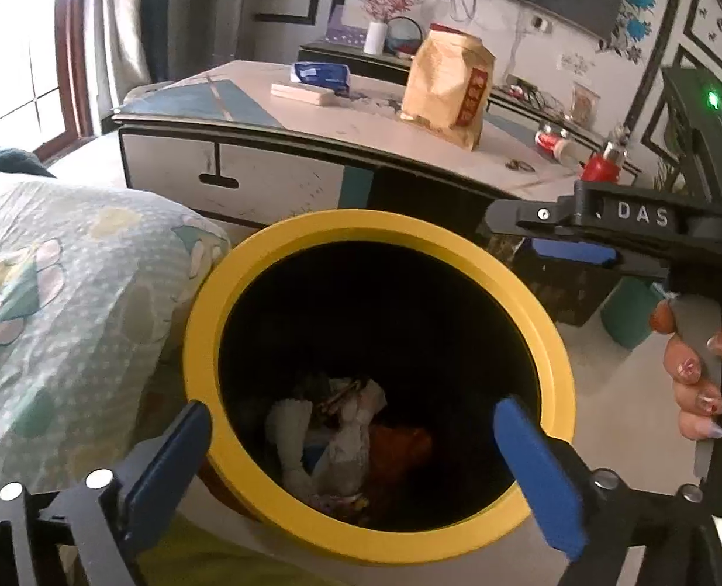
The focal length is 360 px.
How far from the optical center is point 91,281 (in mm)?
140

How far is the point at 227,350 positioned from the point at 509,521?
20.3cm

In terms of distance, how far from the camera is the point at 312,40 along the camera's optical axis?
1.87 meters

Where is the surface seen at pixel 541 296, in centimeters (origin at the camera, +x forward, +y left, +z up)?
(81.1, -44.6, -0.5)

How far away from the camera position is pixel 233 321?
235mm

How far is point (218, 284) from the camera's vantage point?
8.88 inches

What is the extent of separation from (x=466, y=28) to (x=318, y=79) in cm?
142.4

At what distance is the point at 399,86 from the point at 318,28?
4.074ft

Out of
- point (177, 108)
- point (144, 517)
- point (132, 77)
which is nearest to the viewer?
point (144, 517)

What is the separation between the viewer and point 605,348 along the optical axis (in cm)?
108.1

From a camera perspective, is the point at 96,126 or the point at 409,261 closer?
the point at 409,261

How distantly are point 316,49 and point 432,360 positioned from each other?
182.5cm

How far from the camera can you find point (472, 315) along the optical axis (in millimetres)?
319

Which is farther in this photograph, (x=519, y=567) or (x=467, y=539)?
(x=519, y=567)

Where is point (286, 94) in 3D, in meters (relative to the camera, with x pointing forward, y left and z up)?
(0.799, 0.184, 0.503)

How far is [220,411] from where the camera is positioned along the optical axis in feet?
0.56

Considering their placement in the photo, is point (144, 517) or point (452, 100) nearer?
point (144, 517)

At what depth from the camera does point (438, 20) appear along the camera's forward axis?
1618 millimetres

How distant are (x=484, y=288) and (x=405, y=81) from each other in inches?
66.64

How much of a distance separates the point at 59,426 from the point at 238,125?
696mm

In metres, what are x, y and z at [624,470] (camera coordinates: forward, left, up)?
(0.756, -0.788, -0.512)

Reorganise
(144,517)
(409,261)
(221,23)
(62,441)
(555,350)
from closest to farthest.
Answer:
(144,517) → (62,441) → (555,350) → (409,261) → (221,23)

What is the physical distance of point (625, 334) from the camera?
3.478ft
